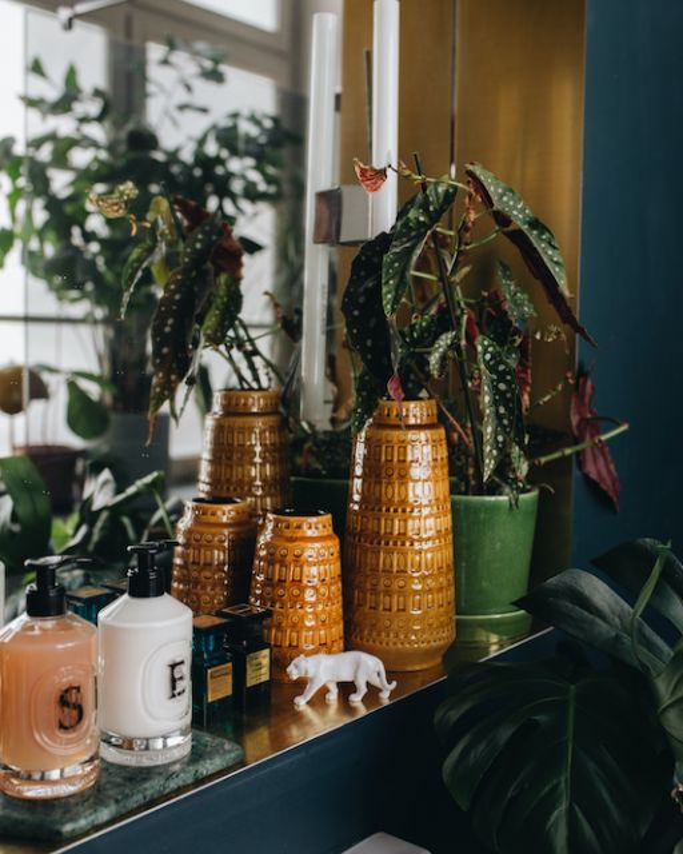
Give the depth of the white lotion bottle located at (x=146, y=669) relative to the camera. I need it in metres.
Close to 1.23 meters.
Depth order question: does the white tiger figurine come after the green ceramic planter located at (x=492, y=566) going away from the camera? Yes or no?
No
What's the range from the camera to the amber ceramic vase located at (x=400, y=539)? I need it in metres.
Close to 1.46 meters.
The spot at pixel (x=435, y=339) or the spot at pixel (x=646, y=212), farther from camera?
It's the spot at pixel (x=646, y=212).
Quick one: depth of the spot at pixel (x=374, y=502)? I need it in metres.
Maybe 1.47 meters.
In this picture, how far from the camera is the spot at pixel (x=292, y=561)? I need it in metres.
Estimated at 1.40 meters.
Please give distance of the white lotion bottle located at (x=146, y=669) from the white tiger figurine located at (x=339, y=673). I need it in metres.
~0.22 meters
